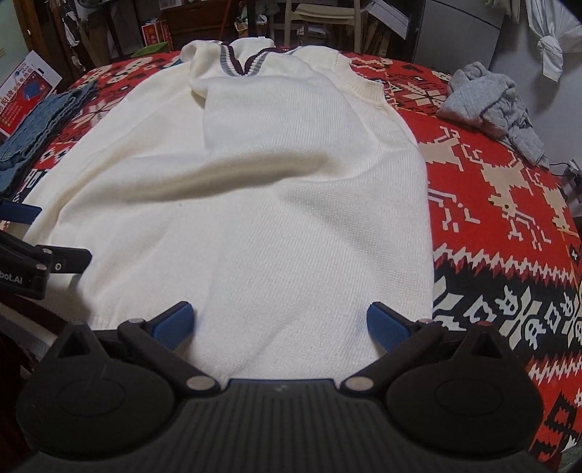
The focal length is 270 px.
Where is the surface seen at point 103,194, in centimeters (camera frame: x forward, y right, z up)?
(19.1, -15.0, 3.8)

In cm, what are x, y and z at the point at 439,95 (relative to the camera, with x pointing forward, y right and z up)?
(32.1, 24.7, 22.3)

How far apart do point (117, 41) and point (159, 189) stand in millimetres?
2414

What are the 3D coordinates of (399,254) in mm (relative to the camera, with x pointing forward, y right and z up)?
(165, 78, -10)

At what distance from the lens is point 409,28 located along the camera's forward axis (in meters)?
1.050

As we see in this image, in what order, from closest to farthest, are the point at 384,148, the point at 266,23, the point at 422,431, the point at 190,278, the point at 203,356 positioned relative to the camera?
the point at 422,431 → the point at 203,356 → the point at 190,278 → the point at 384,148 → the point at 266,23

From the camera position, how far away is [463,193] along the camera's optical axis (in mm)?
208

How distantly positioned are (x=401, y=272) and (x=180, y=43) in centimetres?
202.5

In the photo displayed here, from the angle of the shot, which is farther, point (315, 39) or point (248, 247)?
point (315, 39)

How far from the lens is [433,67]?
3.761 ft

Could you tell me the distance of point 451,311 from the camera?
0.151m

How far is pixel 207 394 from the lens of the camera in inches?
2.10

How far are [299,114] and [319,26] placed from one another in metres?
1.586

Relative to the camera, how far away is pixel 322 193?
19.1cm

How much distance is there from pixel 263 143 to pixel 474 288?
0.190 m

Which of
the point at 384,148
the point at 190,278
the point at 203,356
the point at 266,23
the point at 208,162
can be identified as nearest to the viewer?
the point at 203,356

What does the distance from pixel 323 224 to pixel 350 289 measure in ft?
0.159

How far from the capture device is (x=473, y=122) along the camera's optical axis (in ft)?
0.832

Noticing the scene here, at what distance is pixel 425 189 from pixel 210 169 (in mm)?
162

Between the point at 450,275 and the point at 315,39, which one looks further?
the point at 315,39

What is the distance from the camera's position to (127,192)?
0.633ft

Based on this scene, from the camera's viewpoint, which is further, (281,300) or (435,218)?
(435,218)

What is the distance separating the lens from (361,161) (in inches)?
8.08
